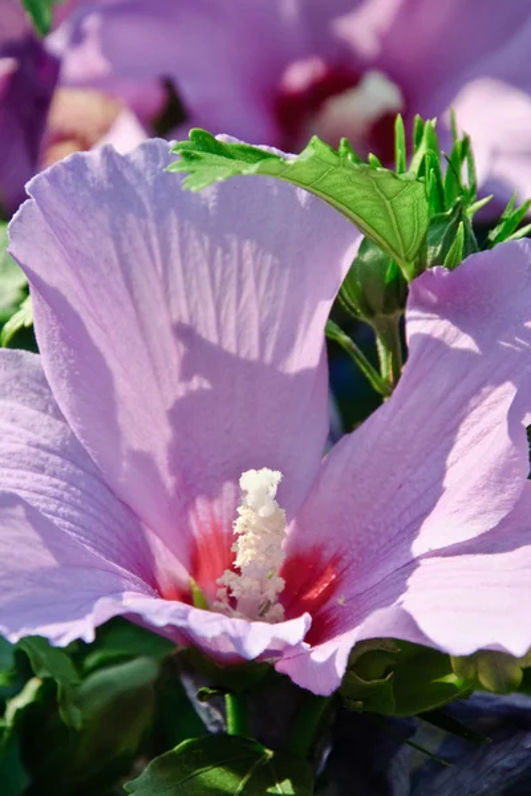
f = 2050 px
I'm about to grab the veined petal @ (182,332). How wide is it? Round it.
0.04m
